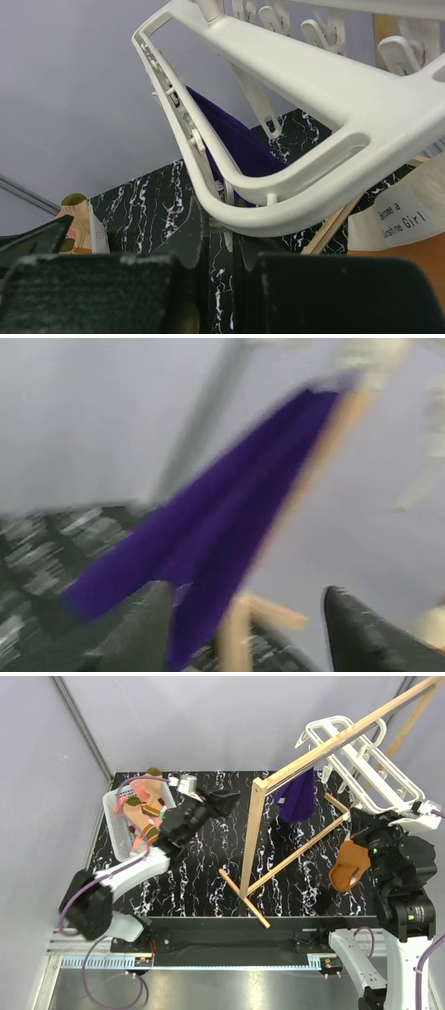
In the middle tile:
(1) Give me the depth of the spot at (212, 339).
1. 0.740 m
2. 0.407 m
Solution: 1. 0.740 m
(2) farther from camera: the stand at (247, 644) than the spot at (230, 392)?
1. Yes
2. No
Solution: 2. No
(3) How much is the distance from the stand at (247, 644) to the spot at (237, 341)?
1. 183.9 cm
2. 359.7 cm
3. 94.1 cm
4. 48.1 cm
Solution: 4. 48.1 cm
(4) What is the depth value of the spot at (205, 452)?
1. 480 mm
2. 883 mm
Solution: 2. 883 mm
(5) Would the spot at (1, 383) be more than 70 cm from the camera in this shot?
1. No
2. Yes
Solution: 1. No
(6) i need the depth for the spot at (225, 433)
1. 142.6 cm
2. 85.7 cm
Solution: 2. 85.7 cm
